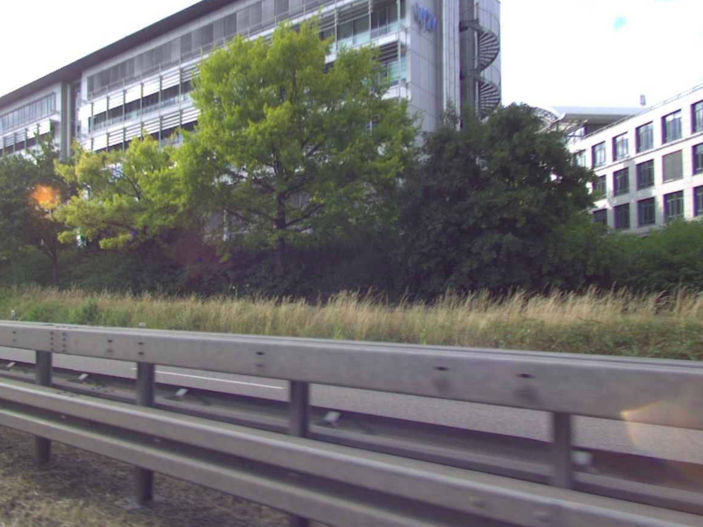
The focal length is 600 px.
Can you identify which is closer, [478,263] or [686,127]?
[478,263]

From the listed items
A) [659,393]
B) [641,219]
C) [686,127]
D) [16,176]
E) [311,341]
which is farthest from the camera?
[641,219]

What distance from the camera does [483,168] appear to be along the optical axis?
2551cm

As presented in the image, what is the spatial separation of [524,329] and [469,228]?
30.2 feet

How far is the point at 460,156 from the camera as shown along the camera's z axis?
24.1 m

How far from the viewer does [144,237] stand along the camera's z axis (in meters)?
31.9

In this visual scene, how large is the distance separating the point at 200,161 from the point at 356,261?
27.7ft

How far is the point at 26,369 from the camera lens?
433 inches

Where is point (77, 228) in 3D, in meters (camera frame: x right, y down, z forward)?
(-16.33, -2.08, 34.12)

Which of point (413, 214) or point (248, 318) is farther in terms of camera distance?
point (413, 214)

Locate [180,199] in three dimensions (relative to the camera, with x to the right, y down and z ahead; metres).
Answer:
(-8.94, -3.26, 30.66)

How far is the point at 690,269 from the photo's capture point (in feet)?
74.6

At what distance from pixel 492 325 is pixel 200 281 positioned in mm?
18136

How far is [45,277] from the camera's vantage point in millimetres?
40563

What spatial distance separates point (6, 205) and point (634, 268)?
36017mm

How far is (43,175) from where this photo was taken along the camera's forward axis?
37136 mm

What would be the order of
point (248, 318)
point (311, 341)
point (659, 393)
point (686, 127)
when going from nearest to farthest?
point (659, 393) < point (311, 341) < point (248, 318) < point (686, 127)

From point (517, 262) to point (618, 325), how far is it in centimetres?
840

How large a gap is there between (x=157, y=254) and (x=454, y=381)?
25.6 metres

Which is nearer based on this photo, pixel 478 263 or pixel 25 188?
pixel 478 263

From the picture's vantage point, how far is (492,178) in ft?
83.1

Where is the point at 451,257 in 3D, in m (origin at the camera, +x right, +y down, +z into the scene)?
(3.67, -0.20, 23.48)

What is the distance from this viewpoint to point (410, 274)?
26.5 m
